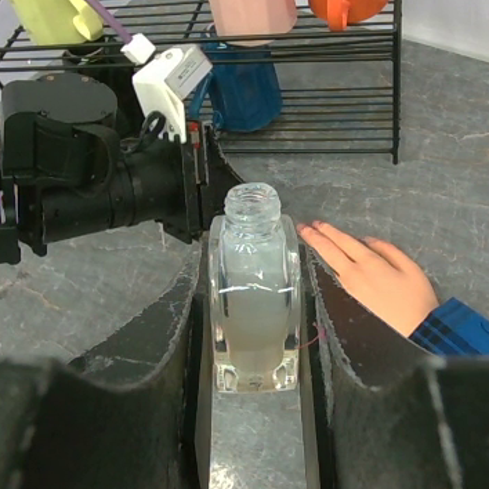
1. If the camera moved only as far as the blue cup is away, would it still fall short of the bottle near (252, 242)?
No
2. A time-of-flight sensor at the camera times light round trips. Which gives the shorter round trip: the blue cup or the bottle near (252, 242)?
The bottle
